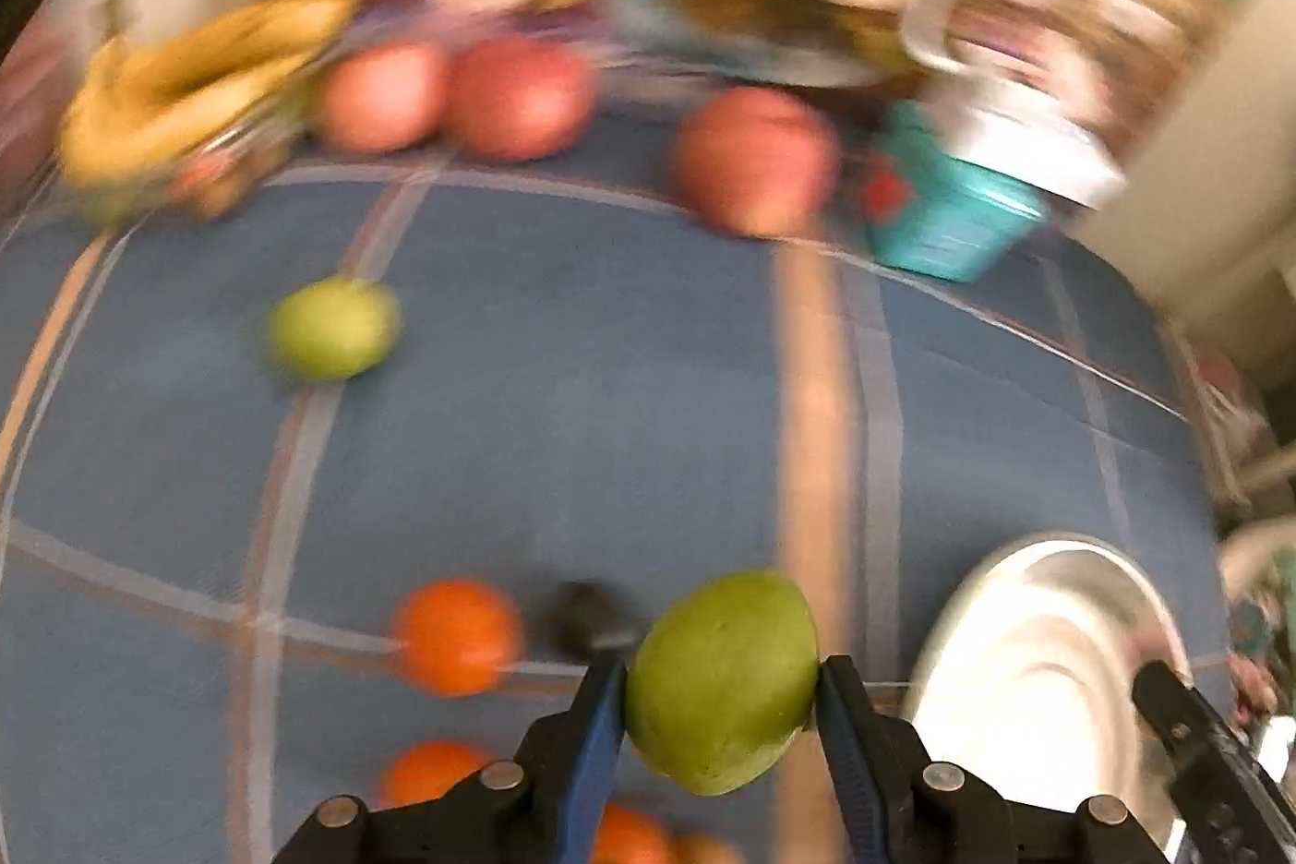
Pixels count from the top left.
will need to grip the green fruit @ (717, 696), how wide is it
Approximately 3.5 centimetres.
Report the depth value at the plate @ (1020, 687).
It's roughly 23.7 centimetres from the lens.
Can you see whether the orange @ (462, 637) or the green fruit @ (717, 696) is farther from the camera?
The orange is further away.
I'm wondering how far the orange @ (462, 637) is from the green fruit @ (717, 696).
Straight line: 8.9 centimetres.
